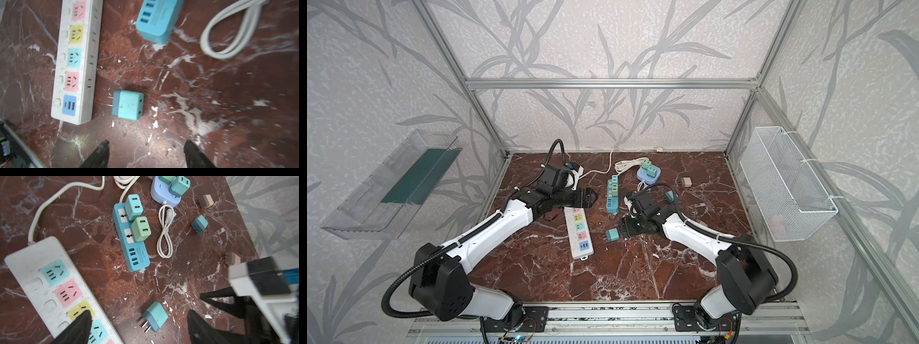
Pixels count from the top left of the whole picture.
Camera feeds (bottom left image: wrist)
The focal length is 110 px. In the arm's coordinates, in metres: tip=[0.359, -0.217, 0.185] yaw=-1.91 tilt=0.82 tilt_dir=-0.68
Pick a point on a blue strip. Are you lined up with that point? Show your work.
Blue strip: pixel (130, 242)
Going straight down, the gripper lands at: (111, 299)
Error right in the picture ≈ 0.031 m
Error up in the picture ≈ 0.118 m
Picture right, in the arm's axes = (cos(yaw), sin(yaw)) = (cos(-1.91), sin(-1.91)) = (-0.333, -0.943)
Picture up, in the arm's axes = (-sin(yaw), cos(yaw)) = (0.943, -0.333)
Move = error right × picture right + error up × picture up = 0.031 × (-0.333, -0.943) + 0.118 × (0.943, -0.333) = (0.101, -0.069) m
New position = tip + move = (0.359, -0.217) + (0.101, -0.069) = (0.460, -0.286) m
Length of the move = √(0.101² + (-0.069)²) = 0.122 m
Lined up (within 0.02 m)? 0.122 ≥ 0.02, so no
